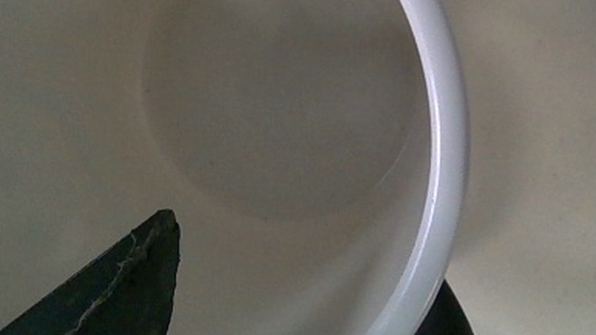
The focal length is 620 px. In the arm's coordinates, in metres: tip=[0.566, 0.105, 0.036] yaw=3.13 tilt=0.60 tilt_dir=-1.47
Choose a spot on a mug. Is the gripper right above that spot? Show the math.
Mug: pixel (153, 5)
Where the gripper would land: (427, 231)
Error right in the picture: about -0.073 m
Error up in the picture: about 0.049 m
Picture right, in the arm's axes = (cos(yaw), sin(yaw)) = (cos(3.13), sin(3.13)) = (-1.000, 0.012)
Picture up, in the arm's axes = (-sin(yaw), cos(yaw)) = (-0.012, -1.000)
Move = error right * picture right + error up * picture up = -0.073 * (-1.000, 0.012) + 0.049 * (-0.012, -1.000) = (0.072, -0.050) m
Goal = tip + move = (0.566, 0.105) + (0.072, -0.050) = (0.638, 0.055) m
Length of the move = sqrt(0.072^2 + (-0.050)^2) = 0.088 m
Lined up (within 0.02 m)? 0.088 >= 0.02, so no
